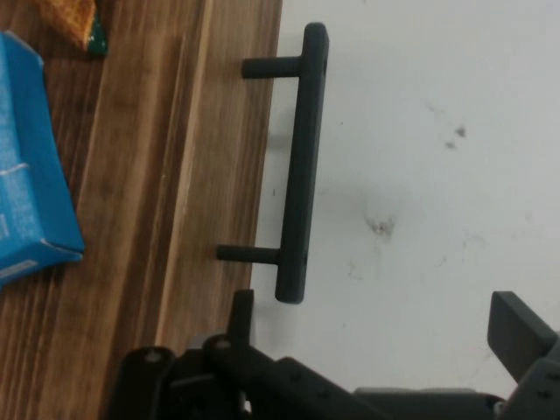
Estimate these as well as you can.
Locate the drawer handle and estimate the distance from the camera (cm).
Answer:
(x=297, y=167), 32.0 cm
